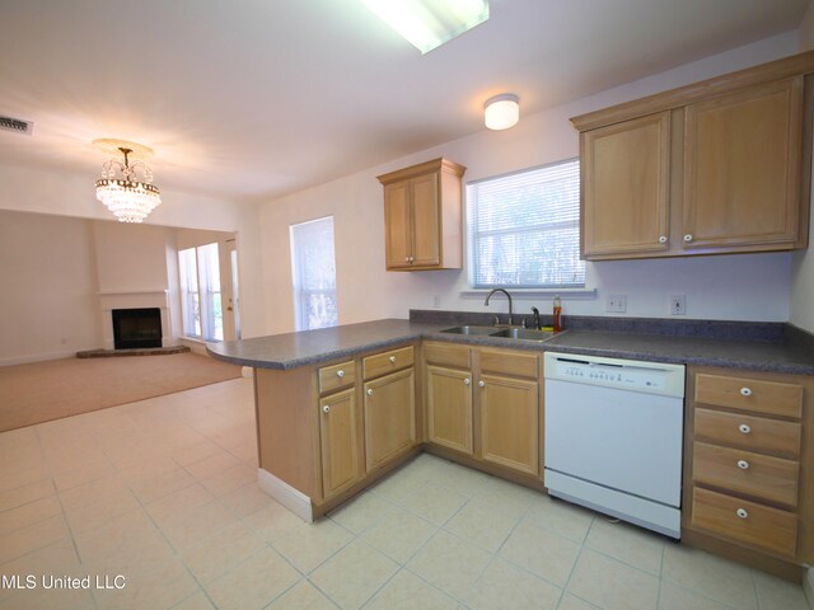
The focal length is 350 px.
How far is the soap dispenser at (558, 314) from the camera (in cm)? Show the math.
Endpoints: (557, 295), (557, 332)
Physical size ≈ 25.2 cm
Size in pixels = 332 − 295 = 37 px
Distance = focal length × physical size ÷ size in pixels = 350 × 25.2 ÷ 37 = 238.4 cm
